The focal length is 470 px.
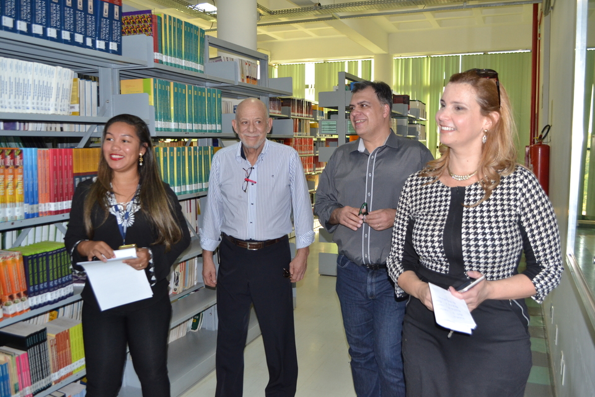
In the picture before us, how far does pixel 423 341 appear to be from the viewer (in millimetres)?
1406

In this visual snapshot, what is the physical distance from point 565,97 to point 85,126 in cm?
301

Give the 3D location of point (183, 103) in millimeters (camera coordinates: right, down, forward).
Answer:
(-734, -611, 3000)

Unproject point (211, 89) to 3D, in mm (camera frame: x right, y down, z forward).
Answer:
(-610, -778, 3322)

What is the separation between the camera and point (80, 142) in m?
2.44

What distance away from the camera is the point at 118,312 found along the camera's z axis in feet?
6.13

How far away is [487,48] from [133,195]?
10.2m

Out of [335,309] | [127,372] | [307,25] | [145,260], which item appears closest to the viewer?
[145,260]

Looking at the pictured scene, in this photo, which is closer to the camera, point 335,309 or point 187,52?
point 187,52

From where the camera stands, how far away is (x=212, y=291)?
3.49 metres

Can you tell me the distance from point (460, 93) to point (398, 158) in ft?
2.62

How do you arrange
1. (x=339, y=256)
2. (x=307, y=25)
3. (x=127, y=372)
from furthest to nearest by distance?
(x=307, y=25)
(x=127, y=372)
(x=339, y=256)

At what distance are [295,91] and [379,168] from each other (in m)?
10.7

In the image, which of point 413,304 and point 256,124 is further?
point 256,124

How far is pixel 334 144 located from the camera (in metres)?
6.13

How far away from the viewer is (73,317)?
265cm

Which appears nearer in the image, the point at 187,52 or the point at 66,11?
the point at 66,11

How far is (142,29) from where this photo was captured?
2.84 meters

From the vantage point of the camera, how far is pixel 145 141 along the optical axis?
2.06 m

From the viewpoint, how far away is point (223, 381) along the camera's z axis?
241cm

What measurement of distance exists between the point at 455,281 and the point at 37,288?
1815mm

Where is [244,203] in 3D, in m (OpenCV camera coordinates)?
(-0.28, 0.03, 2.46)

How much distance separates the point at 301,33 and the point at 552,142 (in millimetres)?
8388
